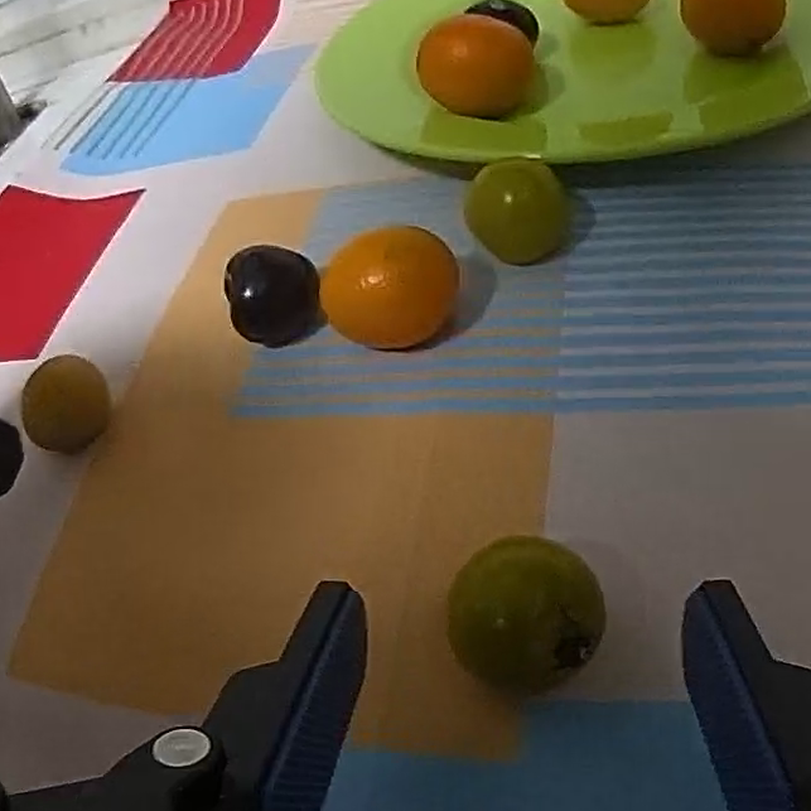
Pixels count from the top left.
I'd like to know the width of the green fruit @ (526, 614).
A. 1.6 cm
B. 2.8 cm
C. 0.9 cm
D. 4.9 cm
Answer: B
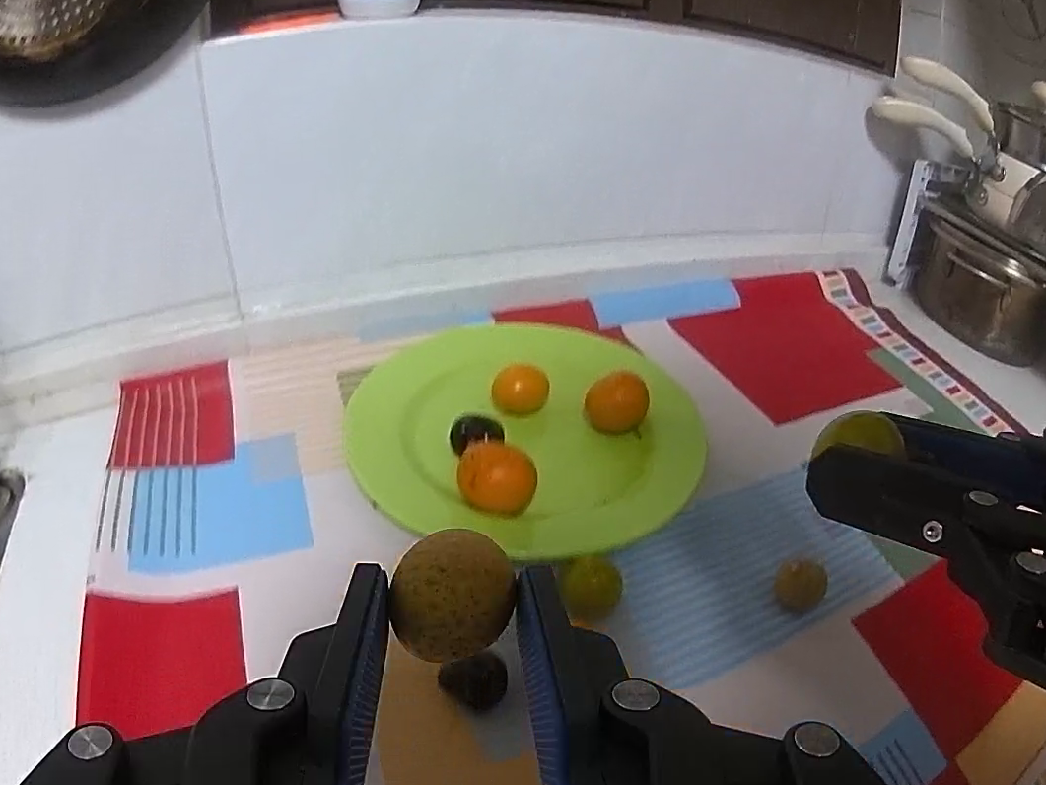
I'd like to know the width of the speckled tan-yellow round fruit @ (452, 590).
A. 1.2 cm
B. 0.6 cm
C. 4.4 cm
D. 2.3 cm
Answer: D
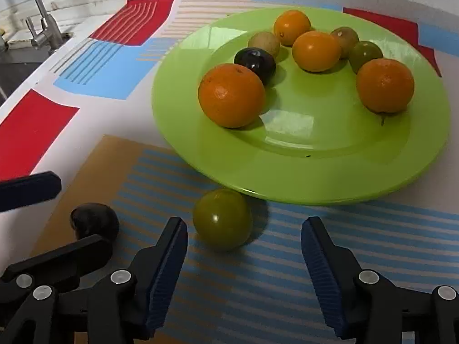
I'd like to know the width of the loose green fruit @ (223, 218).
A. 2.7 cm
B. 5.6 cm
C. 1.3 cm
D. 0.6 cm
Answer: A
